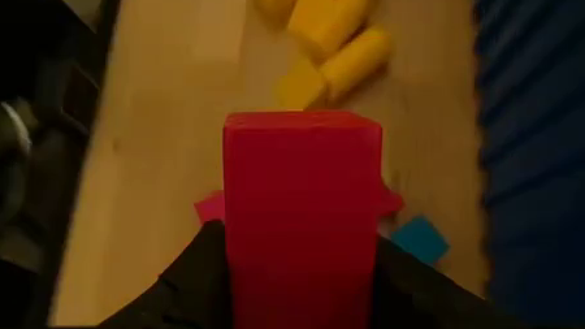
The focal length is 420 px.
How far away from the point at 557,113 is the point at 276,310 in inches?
8.69

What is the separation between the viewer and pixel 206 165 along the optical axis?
341 millimetres

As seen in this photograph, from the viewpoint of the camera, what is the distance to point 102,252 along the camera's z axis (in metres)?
0.32

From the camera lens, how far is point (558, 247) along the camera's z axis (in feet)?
0.75

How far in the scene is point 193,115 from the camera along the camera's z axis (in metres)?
0.35

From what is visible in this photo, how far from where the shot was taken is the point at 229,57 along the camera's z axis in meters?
0.37

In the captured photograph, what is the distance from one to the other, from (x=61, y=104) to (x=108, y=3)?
14.1 cm

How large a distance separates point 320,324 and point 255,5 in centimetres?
35.1

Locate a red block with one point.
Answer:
(300,252)

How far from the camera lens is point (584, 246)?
0.680ft

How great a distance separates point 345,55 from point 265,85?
0.07 meters

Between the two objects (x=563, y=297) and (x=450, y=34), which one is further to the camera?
(x=450, y=34)

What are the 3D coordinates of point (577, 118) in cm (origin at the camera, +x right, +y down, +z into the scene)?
(14.0, -2.2, 22.3)

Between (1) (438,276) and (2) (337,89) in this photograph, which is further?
(2) (337,89)

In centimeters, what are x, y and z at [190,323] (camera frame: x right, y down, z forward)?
(-1.5, 2.3, 5.9)

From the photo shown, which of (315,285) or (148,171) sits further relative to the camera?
(148,171)

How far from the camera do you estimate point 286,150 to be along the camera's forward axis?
7.6cm

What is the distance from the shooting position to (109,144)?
347mm
